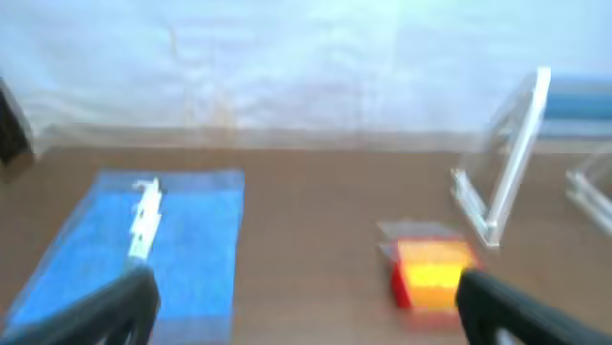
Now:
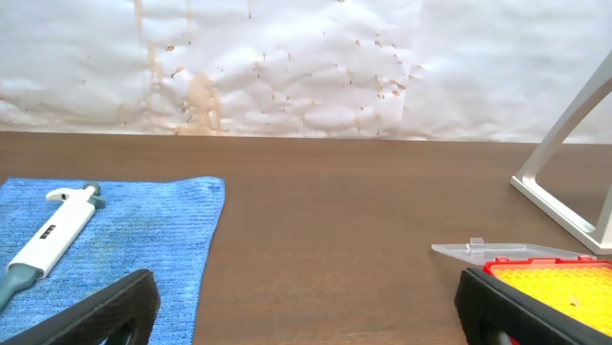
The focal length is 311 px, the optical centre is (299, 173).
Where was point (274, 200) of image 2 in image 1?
[277, 188]
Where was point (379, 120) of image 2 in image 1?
[358, 118]
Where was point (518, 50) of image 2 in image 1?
[469, 66]
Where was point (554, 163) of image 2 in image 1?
[487, 155]
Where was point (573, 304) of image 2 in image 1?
[430, 259]
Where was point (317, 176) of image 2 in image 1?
[308, 168]
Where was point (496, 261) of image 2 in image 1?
[400, 236]
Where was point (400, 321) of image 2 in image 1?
[346, 266]
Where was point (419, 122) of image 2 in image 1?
[389, 119]
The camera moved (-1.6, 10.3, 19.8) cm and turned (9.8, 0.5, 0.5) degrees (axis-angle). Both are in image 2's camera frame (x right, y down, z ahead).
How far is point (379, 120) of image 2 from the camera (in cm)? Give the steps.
Same point in image 1: (358, 118)
Lens distortion: small
Without the rotation = (358, 118) rotated by (-9.8, -0.5, -0.5) degrees = (354, 171)
Disparity in y = 171 - 120 = 51 px
Pixels from centre = 171 - 173 = -2 px
Depth = (focal length * move down - pixels from centre * move ahead) / disparity = (311 * 10.3 - (-2) * 19.8) / 51 = (3203.3 - (-39.6)) / 51 = 3242.9 / 51 = 63.6 cm
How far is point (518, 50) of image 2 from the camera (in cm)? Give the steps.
Same point in image 1: (469, 66)
Lens distortion: small
Without the rotation = (469, 66) rotated by (-9.8, -0.5, -0.5) degrees = (458, 122)
Disparity in y = 122 - 50 = 72 px
Pixels from centre = 122 - 173 = -51 px
Depth = (focal length * move down - pixels from centre * move ahead) / disparity = (311 * 10.3 - (-51) * 19.8) / 72 = (3203.3 - (-1009.8)) / 72 = 4213.1 / 72 = 58.5 cm
